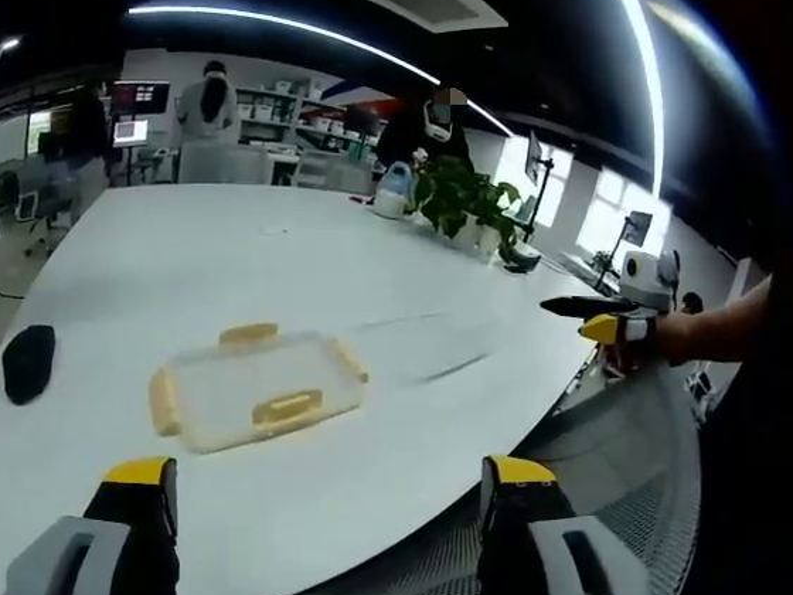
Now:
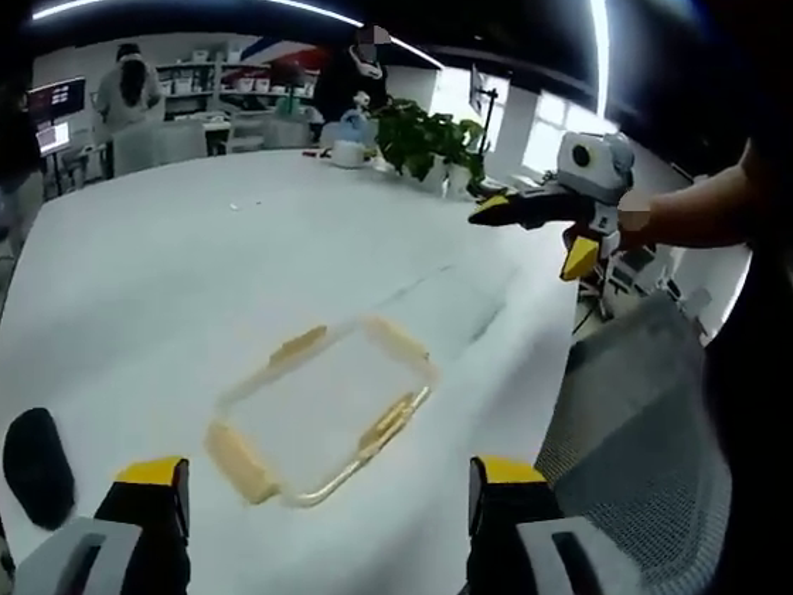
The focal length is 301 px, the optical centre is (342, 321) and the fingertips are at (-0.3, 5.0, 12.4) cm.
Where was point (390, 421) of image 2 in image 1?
[288, 407]
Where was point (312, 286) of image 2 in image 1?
[292, 302]
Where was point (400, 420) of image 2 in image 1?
[304, 414]
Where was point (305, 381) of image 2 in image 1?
[244, 365]
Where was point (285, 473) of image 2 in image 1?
[193, 422]
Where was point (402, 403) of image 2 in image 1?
[306, 396]
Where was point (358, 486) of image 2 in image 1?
[247, 454]
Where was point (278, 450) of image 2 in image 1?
[197, 404]
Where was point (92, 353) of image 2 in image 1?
[100, 305]
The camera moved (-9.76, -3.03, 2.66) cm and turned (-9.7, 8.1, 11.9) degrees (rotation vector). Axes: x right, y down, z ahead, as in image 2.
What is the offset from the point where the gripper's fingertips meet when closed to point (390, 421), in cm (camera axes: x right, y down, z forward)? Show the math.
In image 1: (288, 407)
Lens distortion: small
Without the rotation = (288, 407) rotated by (9.7, -8.1, -11.9) degrees = (260, 370)
Disparity in x = 260 - 390 = -130 px
Pixels from centre = 260 - 342 = -82 px
Depth = (focal length * move right - pixels from centre * move ahead) / disparity = (301 * (-9.76) - (-82) * 2.66) / (-130) = (-2937.76 - (-218.12)) / (-130) = -2719.64 / (-130) = 20.9 cm
Right of the camera: about 3.5 cm
Down from the camera: about 7.3 cm
Offset = (right, down, depth) - fingertips = (3.5, 7.3, 20.9) - (-0.3, 5.0, 12.4) = (3.8, 2.3, 8.5) cm
Is that point where the fingertips would close? no
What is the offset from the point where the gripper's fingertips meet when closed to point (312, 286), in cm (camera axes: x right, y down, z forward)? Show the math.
In image 1: (292, 302)
Lens distortion: small
Without the rotation = (292, 302) rotated by (9.7, -8.1, -11.9) degrees = (237, 265)
Disparity in x = 237 - 312 = -75 px
Pixels from centre = 237 - 342 = -105 px
Depth = (focal length * move right - pixels from centre * move ahead) / disparity = (301 * (-9.76) - (-105) * 2.66) / (-75) = (-2937.76 - (-279.3)) / (-75) = -2658.46 / (-75) = 35.4 cm
Right of the camera = (x - centre x) * depth / focal length = (312 - 342) * 35.4 / 301 = -3.5 cm
Down from the camera = (y - centre y) * depth / focal length = (286 - 321) * 35.4 / 301 = -4.1 cm
Offset = (right, down, depth) - fingertips = (-3.5, -4.1, 35.4) - (-0.3, 5.0, 12.4) = (-3.2, -9.1, 23.0) cm
Is that point where the fingertips would close? no
